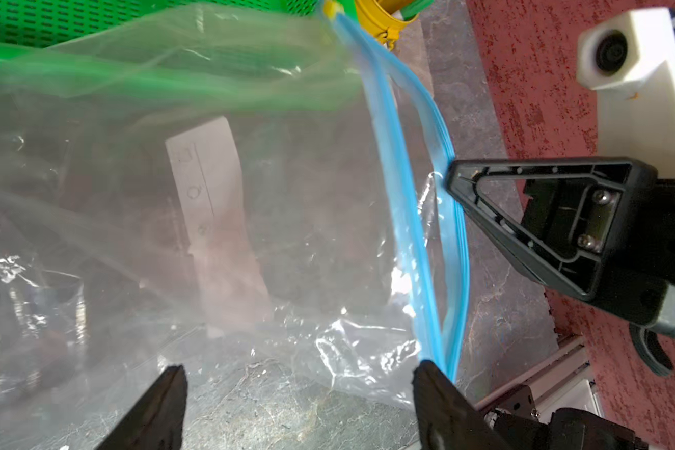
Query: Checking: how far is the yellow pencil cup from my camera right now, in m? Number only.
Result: 0.380
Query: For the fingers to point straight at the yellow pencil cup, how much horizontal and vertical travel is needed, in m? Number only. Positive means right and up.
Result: 0.085, 0.068
